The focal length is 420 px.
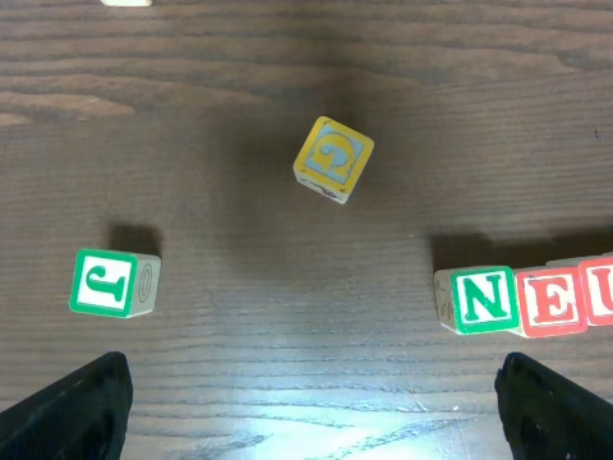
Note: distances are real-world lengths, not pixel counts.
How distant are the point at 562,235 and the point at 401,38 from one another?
0.459 feet

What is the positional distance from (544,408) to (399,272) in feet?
0.481

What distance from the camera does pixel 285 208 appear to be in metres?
0.227

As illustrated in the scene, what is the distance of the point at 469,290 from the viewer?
0.624 ft

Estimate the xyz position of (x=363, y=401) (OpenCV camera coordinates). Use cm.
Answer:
(3.0, 9.1, 21.7)

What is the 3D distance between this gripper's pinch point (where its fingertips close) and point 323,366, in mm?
131

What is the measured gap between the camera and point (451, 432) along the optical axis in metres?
0.214

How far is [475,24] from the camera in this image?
0.232m

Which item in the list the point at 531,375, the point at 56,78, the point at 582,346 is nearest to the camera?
the point at 531,375

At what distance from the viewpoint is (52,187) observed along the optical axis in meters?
0.234

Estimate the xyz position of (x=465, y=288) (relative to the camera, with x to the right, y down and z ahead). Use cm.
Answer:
(7.3, 2.7, 19.0)

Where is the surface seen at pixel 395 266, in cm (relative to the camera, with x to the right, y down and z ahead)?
(4.8, 2.0, 22.3)

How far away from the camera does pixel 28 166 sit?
0.235 meters

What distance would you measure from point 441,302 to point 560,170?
9.9 centimetres

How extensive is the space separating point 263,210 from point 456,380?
0.137 metres

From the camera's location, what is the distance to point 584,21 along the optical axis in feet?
0.754

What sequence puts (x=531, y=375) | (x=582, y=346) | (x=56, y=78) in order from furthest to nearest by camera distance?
(x=56, y=78) → (x=582, y=346) → (x=531, y=375)

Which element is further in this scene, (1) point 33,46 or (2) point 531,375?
(1) point 33,46

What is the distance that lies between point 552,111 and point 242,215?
180 mm

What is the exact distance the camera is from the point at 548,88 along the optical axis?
0.746 feet

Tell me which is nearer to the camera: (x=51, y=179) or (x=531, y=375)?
(x=531, y=375)

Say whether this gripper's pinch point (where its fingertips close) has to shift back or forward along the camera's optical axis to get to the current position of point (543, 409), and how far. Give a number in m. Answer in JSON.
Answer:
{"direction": "back", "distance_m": 0.019}

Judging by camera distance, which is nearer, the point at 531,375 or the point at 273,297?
the point at 531,375

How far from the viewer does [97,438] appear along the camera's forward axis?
0.083 metres

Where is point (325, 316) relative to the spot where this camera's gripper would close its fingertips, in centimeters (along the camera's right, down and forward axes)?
(1.0, 1.2, 12.7)

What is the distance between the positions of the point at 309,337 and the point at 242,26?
0.179 metres

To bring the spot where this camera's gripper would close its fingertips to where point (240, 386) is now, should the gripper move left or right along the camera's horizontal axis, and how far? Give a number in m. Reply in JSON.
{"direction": "left", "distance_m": 0.035}
